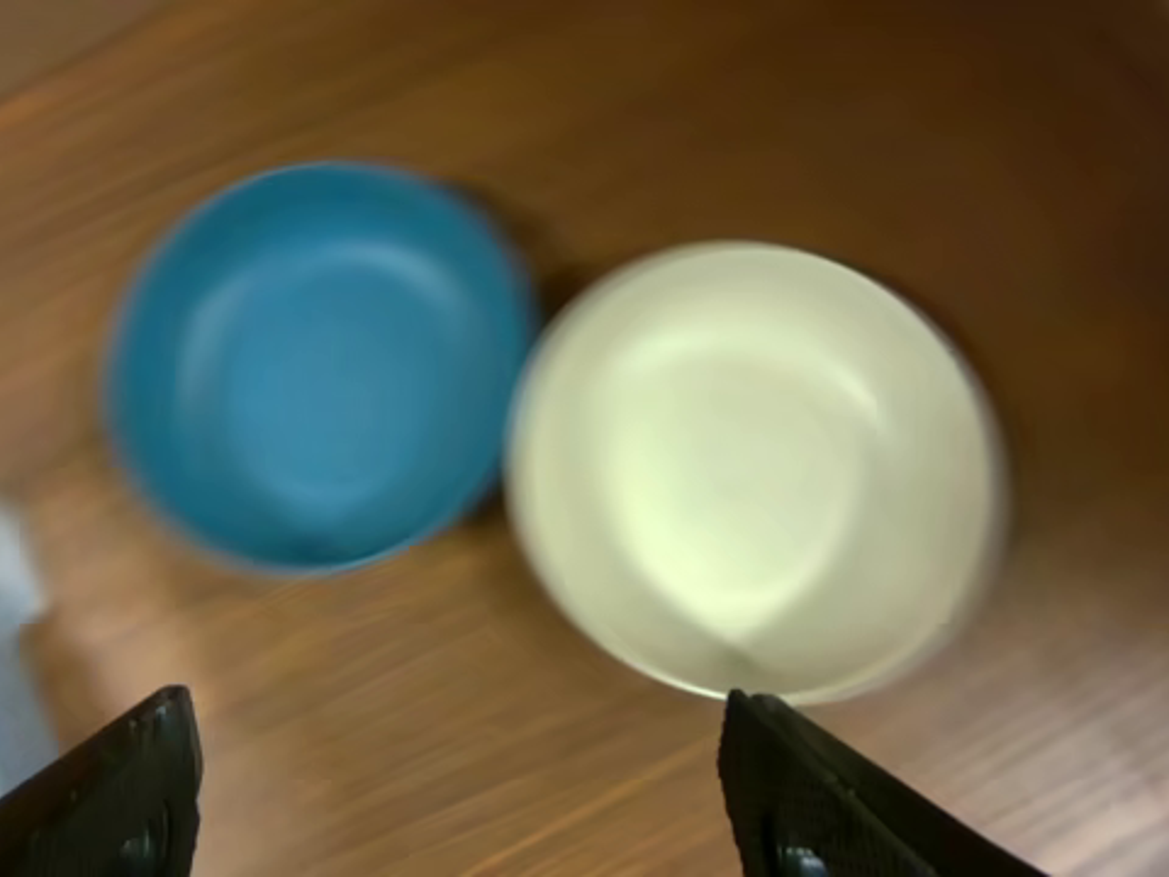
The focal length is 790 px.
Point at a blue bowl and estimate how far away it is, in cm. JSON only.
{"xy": [322, 344], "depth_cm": 42.4}
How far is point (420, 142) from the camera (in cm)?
44.7
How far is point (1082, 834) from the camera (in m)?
0.342
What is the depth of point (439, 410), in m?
0.410
